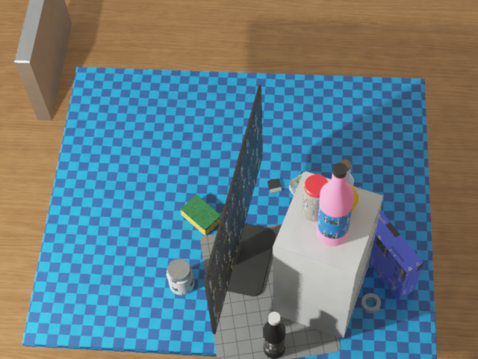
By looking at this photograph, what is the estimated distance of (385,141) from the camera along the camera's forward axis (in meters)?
2.808

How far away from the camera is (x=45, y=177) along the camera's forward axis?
12.301ft

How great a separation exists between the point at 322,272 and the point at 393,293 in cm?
44.7

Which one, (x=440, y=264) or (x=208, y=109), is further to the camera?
(x=440, y=264)

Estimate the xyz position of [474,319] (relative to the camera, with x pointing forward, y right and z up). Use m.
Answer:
(3.370, 0.884, -0.525)

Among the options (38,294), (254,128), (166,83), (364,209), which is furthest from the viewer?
(166,83)

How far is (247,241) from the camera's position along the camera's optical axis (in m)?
2.636

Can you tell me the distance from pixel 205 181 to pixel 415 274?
27.99 inches

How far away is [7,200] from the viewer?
3699 millimetres

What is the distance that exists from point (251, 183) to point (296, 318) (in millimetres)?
394

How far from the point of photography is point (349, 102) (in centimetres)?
288.7

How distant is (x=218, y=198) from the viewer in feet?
8.946

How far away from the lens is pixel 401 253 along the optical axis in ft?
7.898

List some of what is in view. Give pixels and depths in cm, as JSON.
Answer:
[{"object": "jar", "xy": [312, 196], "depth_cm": 209.1}, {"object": "plug", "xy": [274, 185], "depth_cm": 272.9}]

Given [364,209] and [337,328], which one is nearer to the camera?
[364,209]

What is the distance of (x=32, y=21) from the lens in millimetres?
3639

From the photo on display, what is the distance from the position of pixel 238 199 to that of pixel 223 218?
181 millimetres

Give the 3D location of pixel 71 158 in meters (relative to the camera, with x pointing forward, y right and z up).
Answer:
(2.818, -0.526, 0.067)
